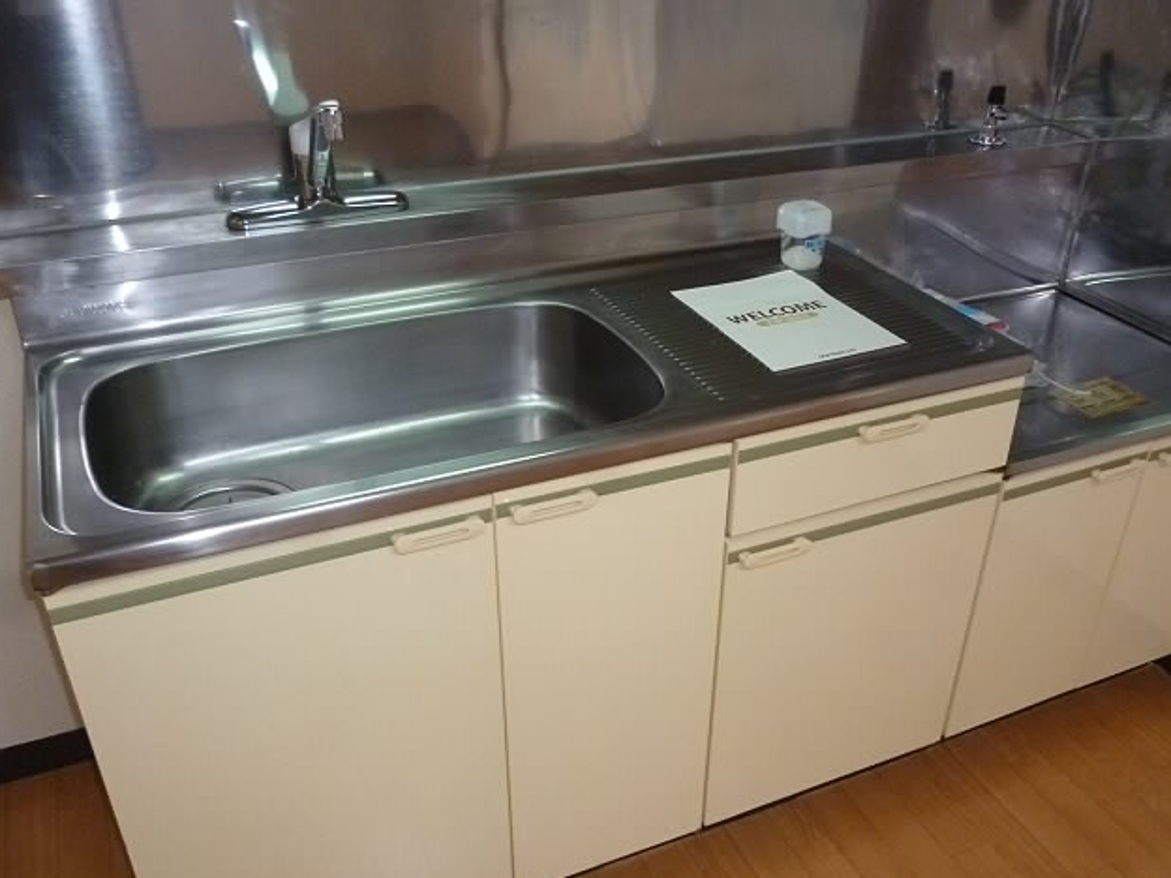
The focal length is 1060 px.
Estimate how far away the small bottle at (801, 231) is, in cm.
166.8
